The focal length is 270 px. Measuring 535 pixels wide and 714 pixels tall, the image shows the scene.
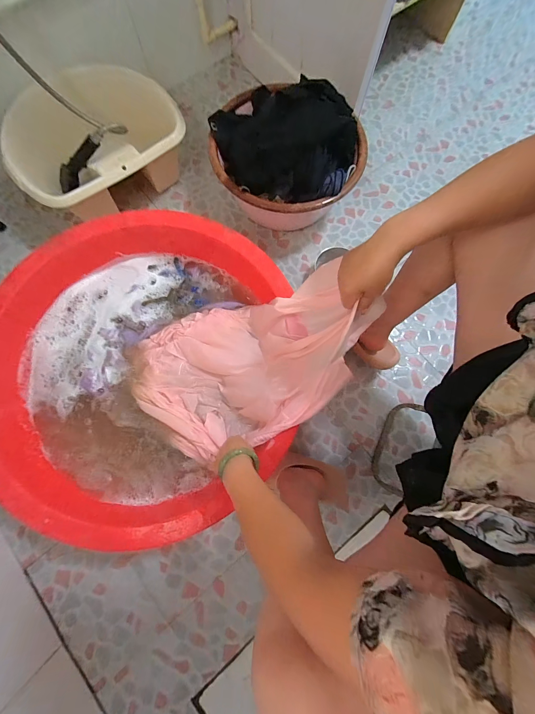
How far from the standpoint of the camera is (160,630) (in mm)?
586

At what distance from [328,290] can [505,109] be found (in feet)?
3.854

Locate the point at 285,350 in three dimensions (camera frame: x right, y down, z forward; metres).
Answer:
(0.037, -0.013, 0.575)

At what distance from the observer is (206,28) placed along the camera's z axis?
2.761 feet

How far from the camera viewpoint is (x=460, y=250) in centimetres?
42.1

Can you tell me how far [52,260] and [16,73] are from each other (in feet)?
1.741

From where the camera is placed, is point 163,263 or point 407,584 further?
point 163,263

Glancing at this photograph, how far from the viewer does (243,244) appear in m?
0.618

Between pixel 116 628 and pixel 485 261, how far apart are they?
99.0 centimetres

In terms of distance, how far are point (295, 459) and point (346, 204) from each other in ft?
2.547

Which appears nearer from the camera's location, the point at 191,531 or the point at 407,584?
the point at 407,584

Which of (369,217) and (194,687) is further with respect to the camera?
(369,217)

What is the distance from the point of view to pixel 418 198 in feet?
2.860

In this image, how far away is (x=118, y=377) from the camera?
633 millimetres

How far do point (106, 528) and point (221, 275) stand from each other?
59.1cm

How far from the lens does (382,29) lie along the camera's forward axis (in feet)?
2.430

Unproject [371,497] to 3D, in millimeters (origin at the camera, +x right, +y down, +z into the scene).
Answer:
(255, 344, 670)

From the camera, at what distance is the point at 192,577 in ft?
2.024

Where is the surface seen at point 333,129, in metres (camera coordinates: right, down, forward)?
(0.154, -0.526, 0.633)

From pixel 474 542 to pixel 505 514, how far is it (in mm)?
27

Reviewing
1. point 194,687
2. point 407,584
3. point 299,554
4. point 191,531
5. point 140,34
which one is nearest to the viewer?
point 407,584

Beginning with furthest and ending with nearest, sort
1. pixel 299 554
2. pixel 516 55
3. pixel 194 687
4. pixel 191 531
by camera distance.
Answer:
1. pixel 516 55
2. pixel 194 687
3. pixel 191 531
4. pixel 299 554

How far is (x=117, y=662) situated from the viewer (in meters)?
0.573
